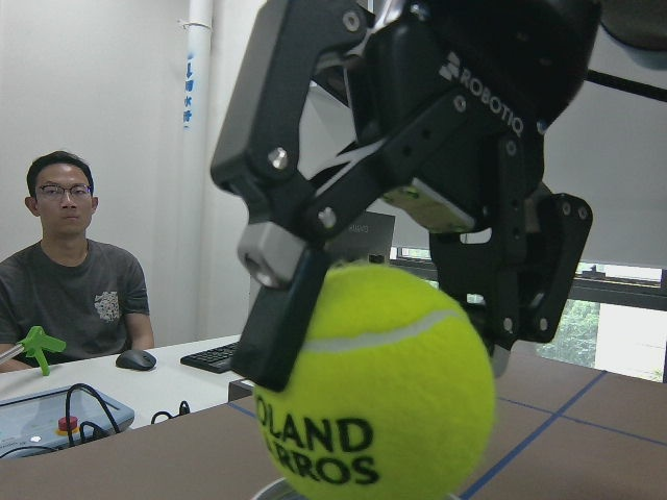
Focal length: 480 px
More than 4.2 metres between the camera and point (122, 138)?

No.

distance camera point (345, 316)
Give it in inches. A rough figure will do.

Its depth is about 5 inches.

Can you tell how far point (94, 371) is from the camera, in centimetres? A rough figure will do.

120 centimetres.

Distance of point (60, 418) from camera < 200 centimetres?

Yes.

